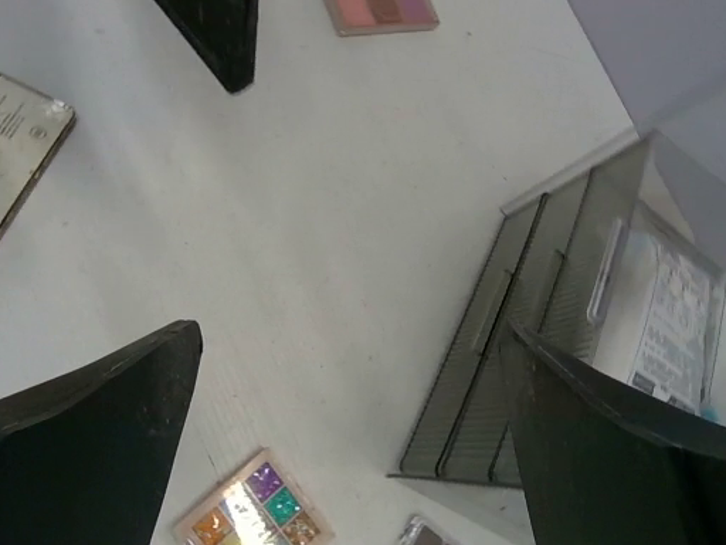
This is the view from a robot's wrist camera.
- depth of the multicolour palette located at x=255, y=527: 13.1 inches
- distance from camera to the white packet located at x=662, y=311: 12.1 inches
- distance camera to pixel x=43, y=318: 12.7 inches
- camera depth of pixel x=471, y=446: 13.0 inches
